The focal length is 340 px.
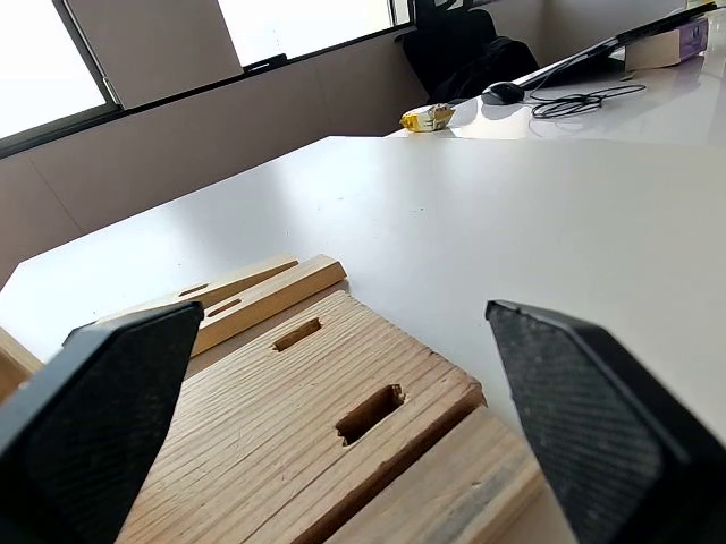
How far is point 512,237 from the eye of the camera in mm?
305

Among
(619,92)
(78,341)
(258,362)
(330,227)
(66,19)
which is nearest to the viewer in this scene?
(78,341)

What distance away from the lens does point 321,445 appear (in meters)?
0.161

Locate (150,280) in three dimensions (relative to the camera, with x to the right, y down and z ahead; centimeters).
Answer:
(-25.9, -1.5, 44.5)

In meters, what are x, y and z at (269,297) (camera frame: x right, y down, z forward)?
(-0.069, 0.005, 0.288)

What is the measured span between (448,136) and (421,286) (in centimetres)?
46.7

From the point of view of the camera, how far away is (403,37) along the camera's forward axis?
1490 millimetres

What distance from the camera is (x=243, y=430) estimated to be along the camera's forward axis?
0.178 meters

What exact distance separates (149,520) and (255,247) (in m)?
0.332

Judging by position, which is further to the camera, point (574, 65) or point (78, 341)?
point (574, 65)

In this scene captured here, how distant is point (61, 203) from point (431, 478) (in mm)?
1465

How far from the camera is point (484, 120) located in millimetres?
662

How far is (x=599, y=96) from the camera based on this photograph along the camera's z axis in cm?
57.3

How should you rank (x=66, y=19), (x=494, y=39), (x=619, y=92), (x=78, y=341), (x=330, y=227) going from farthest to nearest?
(x=494, y=39) > (x=66, y=19) > (x=619, y=92) > (x=330, y=227) > (x=78, y=341)

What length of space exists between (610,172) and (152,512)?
0.465 metres

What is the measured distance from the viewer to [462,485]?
0.447 ft

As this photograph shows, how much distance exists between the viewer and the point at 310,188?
23.21 inches

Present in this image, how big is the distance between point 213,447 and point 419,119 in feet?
2.298

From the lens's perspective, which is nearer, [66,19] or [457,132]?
[457,132]

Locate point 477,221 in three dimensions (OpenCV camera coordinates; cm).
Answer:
(12.6, -7.1, 34.6)

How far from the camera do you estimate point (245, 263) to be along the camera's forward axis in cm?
40.9

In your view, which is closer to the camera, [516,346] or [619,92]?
[516,346]

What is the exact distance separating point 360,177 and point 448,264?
1.083 feet
